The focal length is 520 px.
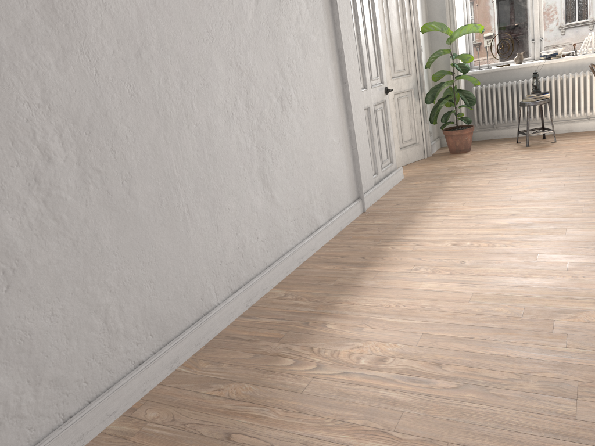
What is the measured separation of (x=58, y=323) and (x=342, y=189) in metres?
2.83

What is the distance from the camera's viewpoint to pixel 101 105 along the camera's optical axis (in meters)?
2.28

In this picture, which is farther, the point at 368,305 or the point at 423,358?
the point at 368,305

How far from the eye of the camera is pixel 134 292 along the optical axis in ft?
8.01

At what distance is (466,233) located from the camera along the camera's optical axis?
12.5 ft

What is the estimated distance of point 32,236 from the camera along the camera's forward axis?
2.00 meters

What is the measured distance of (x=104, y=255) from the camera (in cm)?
229

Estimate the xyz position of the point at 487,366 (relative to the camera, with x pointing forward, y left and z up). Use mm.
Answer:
(2211, -817, -598)

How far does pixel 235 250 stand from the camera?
312cm

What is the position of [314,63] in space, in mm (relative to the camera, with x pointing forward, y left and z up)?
(4017, -129, 1283)

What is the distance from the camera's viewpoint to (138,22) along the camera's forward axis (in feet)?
8.10

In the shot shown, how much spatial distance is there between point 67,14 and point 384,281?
2219 mm

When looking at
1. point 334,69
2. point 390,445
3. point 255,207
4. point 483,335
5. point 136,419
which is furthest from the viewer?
point 334,69

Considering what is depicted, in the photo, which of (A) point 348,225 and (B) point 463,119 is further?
(B) point 463,119

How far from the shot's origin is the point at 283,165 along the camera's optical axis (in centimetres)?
361

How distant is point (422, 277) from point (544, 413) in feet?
4.47

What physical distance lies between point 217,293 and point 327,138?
1.81m

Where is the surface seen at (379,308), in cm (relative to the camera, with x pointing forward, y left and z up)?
(289, -46, -46)

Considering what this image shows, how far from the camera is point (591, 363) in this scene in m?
2.11

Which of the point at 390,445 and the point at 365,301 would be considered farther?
the point at 365,301

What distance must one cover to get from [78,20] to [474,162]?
4817mm

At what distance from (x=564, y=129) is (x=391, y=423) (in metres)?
5.98

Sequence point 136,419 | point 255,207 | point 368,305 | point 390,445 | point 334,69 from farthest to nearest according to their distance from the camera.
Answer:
1. point 334,69
2. point 255,207
3. point 368,305
4. point 136,419
5. point 390,445
